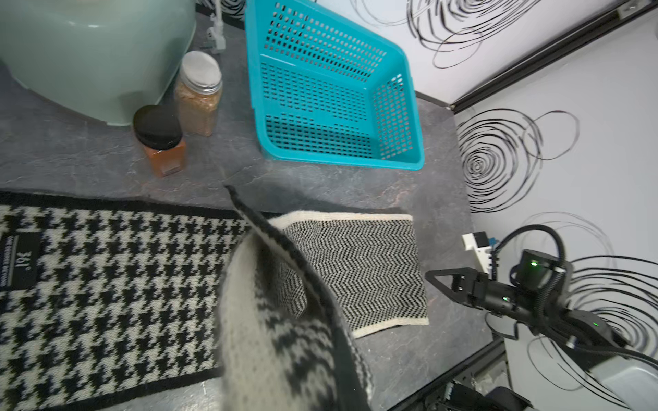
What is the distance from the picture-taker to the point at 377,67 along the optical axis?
0.523 metres

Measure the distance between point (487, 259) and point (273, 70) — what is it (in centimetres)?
55.7

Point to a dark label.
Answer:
(20, 259)

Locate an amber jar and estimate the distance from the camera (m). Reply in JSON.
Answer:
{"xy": [160, 142], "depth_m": 0.237}

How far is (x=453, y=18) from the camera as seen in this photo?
0.502 meters

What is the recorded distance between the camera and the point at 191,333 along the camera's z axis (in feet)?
1.023

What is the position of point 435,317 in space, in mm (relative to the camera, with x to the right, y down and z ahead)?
(278, 265, 587)

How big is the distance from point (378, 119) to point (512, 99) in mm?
488

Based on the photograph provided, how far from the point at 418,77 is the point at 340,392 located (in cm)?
77.3

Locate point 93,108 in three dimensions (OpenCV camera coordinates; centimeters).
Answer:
(-26.3, -10.4, 25.8)

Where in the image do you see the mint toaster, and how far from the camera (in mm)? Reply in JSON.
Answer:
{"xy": [96, 53], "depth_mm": 199}

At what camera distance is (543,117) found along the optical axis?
649mm

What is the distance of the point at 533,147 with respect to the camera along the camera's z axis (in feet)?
2.182

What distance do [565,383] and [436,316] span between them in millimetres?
382

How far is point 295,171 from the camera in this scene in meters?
0.434

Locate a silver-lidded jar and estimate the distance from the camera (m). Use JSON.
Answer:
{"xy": [199, 96], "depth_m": 0.274}

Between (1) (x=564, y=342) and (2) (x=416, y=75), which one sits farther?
(2) (x=416, y=75)

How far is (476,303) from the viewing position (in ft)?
1.441

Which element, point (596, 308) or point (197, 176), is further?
point (596, 308)

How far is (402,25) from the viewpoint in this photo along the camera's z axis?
50.3 cm

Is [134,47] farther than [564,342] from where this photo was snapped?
No
